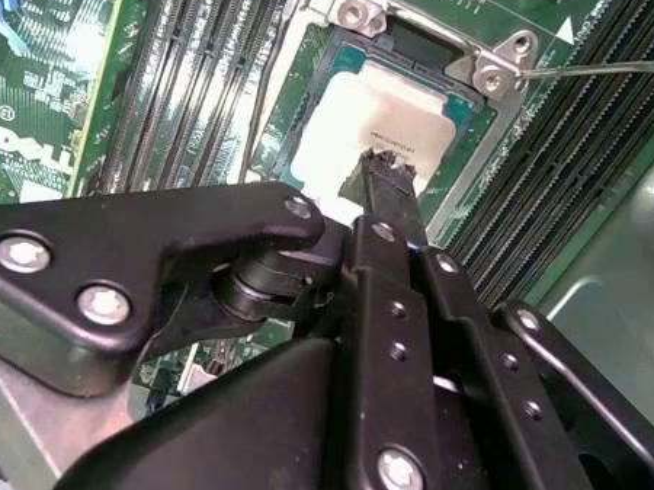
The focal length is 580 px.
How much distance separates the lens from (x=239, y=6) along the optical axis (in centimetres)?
16.4

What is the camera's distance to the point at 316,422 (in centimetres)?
7.4

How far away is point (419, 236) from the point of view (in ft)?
0.45

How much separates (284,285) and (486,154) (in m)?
0.10

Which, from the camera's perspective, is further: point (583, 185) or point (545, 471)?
point (583, 185)

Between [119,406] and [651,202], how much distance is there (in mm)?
184

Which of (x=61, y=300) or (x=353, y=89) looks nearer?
(x=61, y=300)

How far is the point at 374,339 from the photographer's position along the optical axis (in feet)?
0.28

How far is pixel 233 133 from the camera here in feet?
0.60

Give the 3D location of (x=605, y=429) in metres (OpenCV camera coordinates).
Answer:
(0.049, 0.033, 0.101)

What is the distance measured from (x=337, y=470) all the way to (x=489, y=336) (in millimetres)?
47

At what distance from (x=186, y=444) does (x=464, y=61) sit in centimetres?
14.5

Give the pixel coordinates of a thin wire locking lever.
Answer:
(638,66)

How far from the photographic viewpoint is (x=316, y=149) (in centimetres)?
18.1

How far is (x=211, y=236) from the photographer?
9.4 centimetres

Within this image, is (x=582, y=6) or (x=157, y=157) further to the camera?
(x=157, y=157)

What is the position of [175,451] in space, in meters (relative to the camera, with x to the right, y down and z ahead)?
(-0.016, 0.022, 0.060)

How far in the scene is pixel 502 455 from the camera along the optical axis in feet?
0.26
